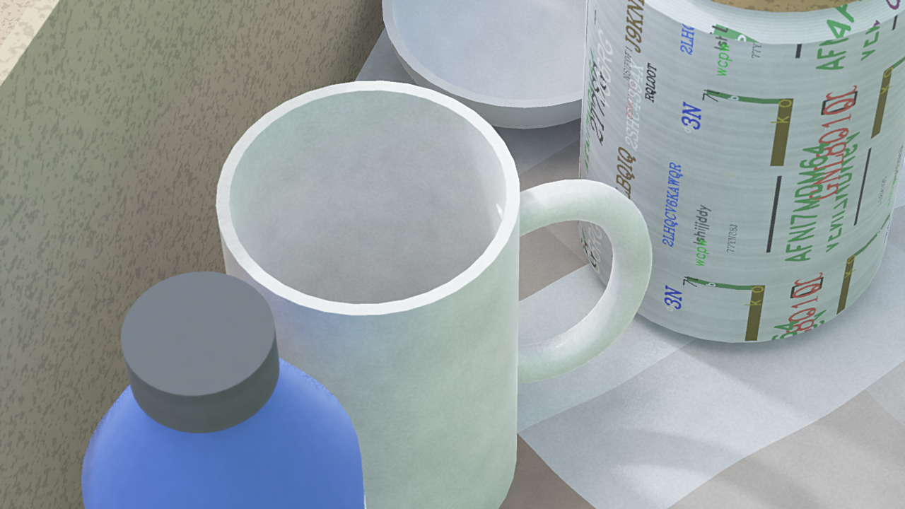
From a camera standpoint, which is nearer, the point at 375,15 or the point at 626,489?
the point at 626,489

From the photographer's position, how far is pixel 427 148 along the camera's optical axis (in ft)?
1.857

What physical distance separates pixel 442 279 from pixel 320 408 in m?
0.133

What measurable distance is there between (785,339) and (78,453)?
0.200 metres

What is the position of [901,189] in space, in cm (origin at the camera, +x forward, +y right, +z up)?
(67.4, 13.2, 1.9)

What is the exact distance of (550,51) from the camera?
0.705m

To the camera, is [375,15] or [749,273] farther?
[375,15]

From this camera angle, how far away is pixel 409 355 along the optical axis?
20.70 inches

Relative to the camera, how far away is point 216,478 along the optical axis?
45.6 cm

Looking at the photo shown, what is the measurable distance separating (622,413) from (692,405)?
0.019m

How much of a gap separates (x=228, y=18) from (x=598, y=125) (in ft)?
0.330

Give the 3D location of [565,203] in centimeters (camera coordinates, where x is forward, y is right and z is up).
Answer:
(55.1, 2.7, 1.2)

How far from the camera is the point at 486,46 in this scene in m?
0.706

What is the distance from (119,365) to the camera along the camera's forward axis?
0.584 meters

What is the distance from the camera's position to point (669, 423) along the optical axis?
62.4 cm

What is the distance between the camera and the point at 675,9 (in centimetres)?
54.4

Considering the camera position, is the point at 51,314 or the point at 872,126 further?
the point at 872,126
